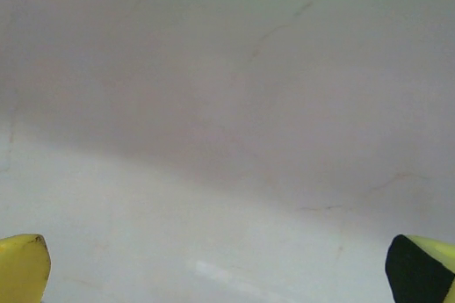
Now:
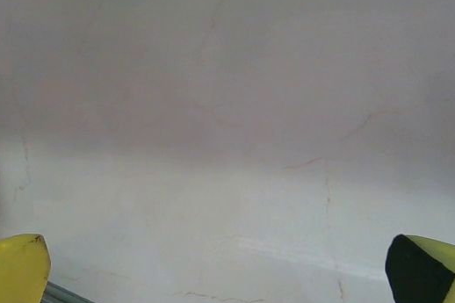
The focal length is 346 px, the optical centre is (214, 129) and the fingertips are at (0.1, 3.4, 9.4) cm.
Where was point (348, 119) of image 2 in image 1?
[374, 174]
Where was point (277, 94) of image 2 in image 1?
[307, 134]
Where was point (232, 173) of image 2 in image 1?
[243, 202]
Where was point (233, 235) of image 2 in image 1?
[230, 266]
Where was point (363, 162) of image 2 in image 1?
[381, 219]
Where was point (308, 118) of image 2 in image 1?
[335, 164]
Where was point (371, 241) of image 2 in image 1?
[377, 301]
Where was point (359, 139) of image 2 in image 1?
[382, 195]
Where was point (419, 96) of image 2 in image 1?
[449, 167]
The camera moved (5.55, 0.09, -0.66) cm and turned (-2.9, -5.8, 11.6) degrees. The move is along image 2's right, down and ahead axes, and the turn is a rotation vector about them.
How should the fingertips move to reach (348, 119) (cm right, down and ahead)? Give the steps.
In image 1: (374, 174)
Lens distortion: small
Corrected for the turn = (374, 174) rotated by (2.9, 5.8, -11.6) degrees = (422, 120)
Parallax in x = 422 - 348 = 74 px
Pixels from centre = 422 - 214 = 208 px
Depth = (focal length * move right - pixels from centre * move ahead) / parallax = (346 * 5.55 - 208 * (-0.66)) / 74 = (1920.3 - (-137.28)) / 74 = 2057.58 / 74 = 27.8 cm
Right of the camera = (x - centre x) * depth / focal length = (348 - 214) * 27.8 / 346 = 10.8 cm
Down from the camera = (y - centre y) * depth / focal length = (119 - 129) * 27.8 / 346 = -0.8 cm
Offset = (right, down, depth) - fingertips = (10.8, -0.8, 27.8) - (0.1, 3.4, 9.4) = (10.7, -4.2, 18.4) cm
Between the fingers? no
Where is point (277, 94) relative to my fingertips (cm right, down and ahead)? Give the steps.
In image 1: (307, 134)
Lens distortion: small
Corrected for the turn = (307, 134) rotated by (2.9, 5.8, -11.6) degrees = (343, 93)
Parallax in x = 343 - 277 = 66 px
Pixels from centre = 343 - 214 = 129 px
Depth = (focal length * move right - pixels from centre * move ahead) / parallax = (346 * 5.55 - 129 * (-0.66)) / 66 = (1920.3 - (-85.14)) / 66 = 2005.44 / 66 = 30.4 cm
Right of the camera = (x - centre x) * depth / focal length = (277 - 214) * 30.4 / 346 = 5.5 cm
Down from the camera = (y - centre y) * depth / focal length = (94 - 129) * 30.4 / 346 = -3.1 cm
Offset = (right, down, depth) - fingertips = (5.5, -3.1, 30.4) - (0.1, 3.4, 9.4) = (5.4, -6.5, 21.0) cm
Between the fingers? no
